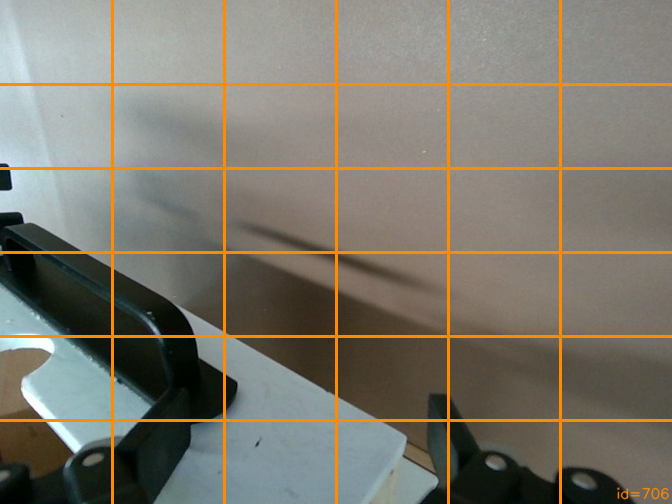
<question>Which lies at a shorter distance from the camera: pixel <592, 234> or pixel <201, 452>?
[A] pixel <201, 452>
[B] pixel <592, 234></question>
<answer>[A] pixel <201, 452></answer>
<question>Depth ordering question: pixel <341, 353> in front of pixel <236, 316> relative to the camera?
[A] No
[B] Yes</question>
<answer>[B] Yes</answer>
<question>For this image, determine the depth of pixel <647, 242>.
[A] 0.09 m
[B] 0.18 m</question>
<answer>[B] 0.18 m</answer>
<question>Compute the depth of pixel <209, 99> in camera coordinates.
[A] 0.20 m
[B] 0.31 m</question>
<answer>[B] 0.31 m</answer>
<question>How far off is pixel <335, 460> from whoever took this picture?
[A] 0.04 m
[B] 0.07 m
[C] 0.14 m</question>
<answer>[C] 0.14 m</answer>
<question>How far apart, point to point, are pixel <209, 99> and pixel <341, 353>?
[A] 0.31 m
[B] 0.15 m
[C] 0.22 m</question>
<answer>[C] 0.22 m</answer>
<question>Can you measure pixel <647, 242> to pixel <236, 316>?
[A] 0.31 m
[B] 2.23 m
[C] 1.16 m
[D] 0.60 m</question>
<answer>[A] 0.31 m</answer>
